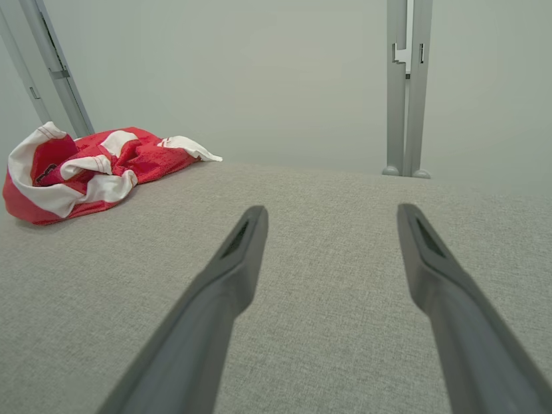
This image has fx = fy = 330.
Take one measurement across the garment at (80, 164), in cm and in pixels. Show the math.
True size: about 27.9 cm
Opposite edges: (5, 183), (188, 138)
Apparent size = sqrt((188 - 5)^2 + (183 - 138)^2) = 188 px
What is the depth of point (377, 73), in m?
0.672
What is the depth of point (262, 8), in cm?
69.3
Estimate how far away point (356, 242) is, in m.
0.307
